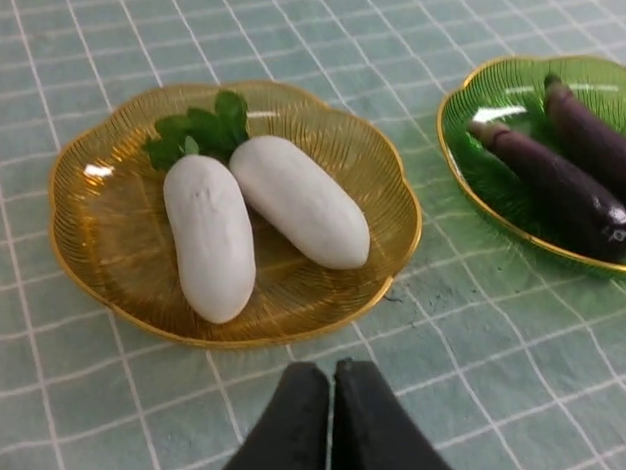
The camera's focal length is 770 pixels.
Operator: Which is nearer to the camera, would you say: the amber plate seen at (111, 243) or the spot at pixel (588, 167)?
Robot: the amber plate seen at (111, 243)
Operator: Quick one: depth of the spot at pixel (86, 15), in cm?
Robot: 70.3 centimetres
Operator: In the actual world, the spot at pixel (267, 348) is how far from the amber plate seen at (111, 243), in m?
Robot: 0.133 metres
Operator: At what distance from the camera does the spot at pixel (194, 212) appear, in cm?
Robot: 46.9 centimetres
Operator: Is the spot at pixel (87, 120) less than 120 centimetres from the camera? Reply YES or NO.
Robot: YES
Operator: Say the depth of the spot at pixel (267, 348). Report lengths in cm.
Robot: 46.6 centimetres
